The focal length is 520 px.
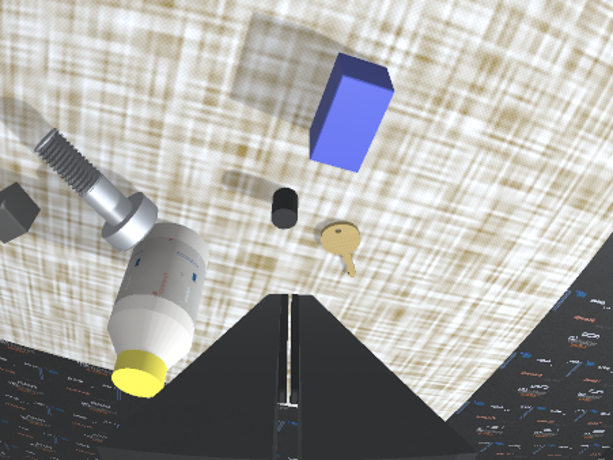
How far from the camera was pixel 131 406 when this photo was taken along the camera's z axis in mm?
1750

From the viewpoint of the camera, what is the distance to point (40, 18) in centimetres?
24.3

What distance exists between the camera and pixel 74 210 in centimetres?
33.2

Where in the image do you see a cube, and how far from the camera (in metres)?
(10,212), 0.301 metres

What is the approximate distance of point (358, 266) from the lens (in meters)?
0.36

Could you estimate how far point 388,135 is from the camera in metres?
0.29

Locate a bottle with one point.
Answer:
[156,306]

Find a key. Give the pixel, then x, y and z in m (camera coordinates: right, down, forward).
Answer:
(341, 241), at (0.023, 0.008, 0.344)

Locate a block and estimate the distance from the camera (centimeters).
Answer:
[349,112], 25.1 centimeters

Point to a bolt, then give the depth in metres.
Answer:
(101, 193), 0.290 metres

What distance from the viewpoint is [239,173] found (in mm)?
313

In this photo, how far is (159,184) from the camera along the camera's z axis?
0.32 m

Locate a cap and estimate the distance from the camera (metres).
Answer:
[284, 208], 0.304 metres

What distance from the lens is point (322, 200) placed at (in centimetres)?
32.6
